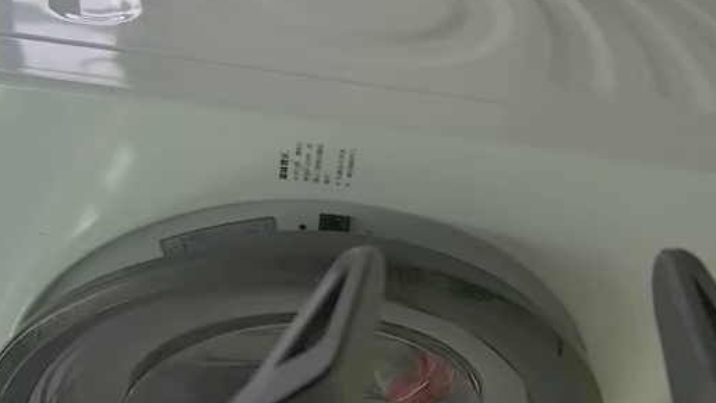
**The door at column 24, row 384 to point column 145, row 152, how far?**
As the crow flies, the door at column 24, row 384 to point column 145, row 152 is 0.179 m.

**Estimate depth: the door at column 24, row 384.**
From the lens, the door at column 24, row 384 is about 0.492 m away.

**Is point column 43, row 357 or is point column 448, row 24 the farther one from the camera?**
Out of point column 43, row 357 and point column 448, row 24, the one further from the camera is point column 448, row 24.

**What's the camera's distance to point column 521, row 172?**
Point column 521, row 172 lies at roughly 0.436 m from the camera.

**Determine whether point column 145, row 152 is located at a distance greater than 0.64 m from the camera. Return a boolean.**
false

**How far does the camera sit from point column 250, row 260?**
In camera coordinates, point column 250, row 260 has a depth of 0.429 m.

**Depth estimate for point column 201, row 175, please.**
Point column 201, row 175 is at a depth of 0.447 m.

